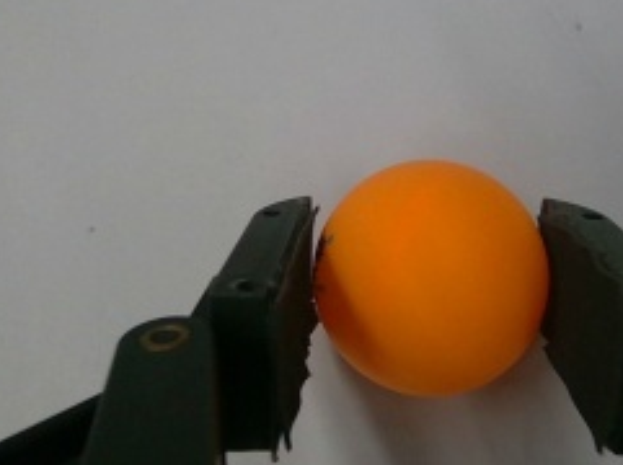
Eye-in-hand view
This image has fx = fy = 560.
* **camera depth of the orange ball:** 77 millimeters
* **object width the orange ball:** 35 millimeters
